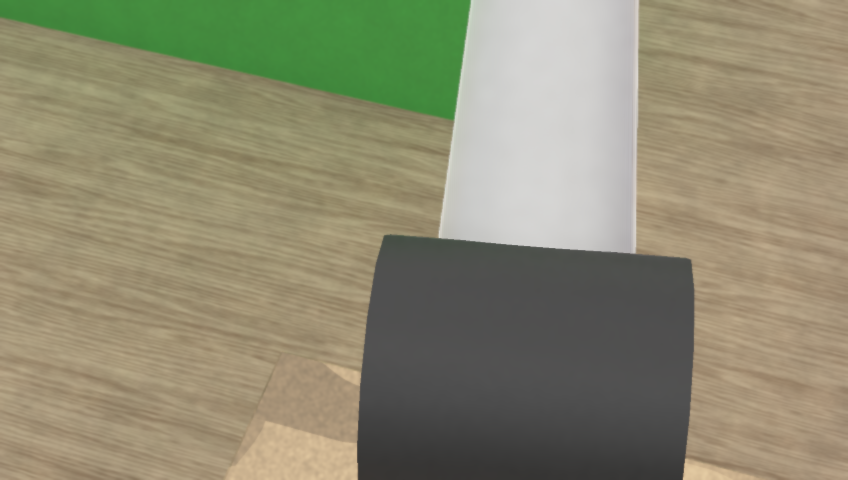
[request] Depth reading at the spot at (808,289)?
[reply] About 1.87 meters
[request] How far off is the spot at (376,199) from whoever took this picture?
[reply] About 1.96 meters
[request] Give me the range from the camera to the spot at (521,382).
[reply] About 0.45 meters
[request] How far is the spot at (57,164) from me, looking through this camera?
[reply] About 2.00 meters
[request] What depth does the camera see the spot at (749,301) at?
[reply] About 1.86 meters
